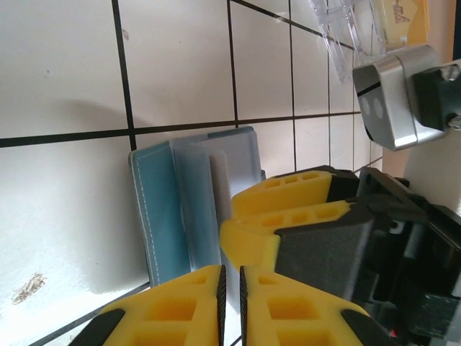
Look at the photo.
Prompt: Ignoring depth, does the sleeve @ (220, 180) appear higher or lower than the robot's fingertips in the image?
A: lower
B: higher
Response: B

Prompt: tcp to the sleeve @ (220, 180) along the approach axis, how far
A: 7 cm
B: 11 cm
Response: A

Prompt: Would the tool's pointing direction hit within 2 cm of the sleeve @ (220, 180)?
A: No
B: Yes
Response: B

